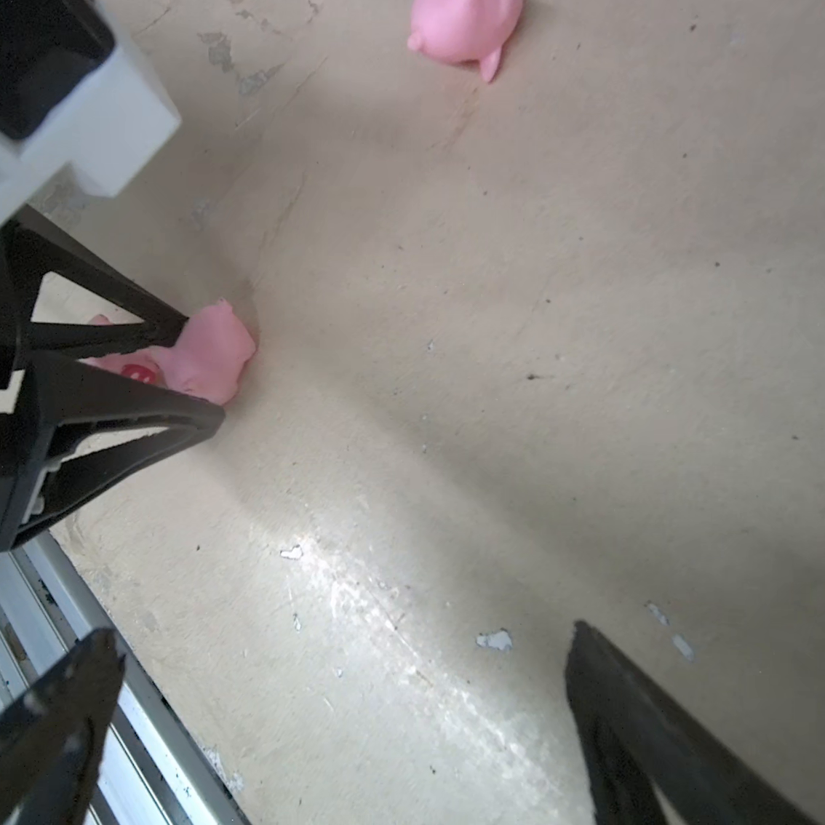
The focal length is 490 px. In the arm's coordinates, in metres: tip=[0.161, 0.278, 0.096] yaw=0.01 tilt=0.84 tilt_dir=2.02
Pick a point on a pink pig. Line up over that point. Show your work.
Pink pig: at (465, 12)
Where the gripper would land: (446, 605)
Gap right in the picture ≈ 0.029 m
Gap up in the picture ≈ 0.187 m
Picture right, in the arm's axes = (cos(yaw), sin(yaw)) = (cos(0.01), sin(0.01)) = (1.000, 0.010)
Picture up, in the arm's axes = (-sin(yaw), cos(yaw)) = (-0.010, 1.000)
Move = gap right × picture right + gap up × picture up = 0.029 × (1.000, 0.010) + 0.187 × (-0.010, 1.000) = (0.027, 0.187) m
Target = tip + move = (0.161, 0.278) + (0.027, 0.187) = (0.188, 0.465) m
Distance to move = √(0.027² + 0.187²) = 0.189 m
Lined up before moving (within 0.02 m)? 0.189 ≥ 0.02, so no
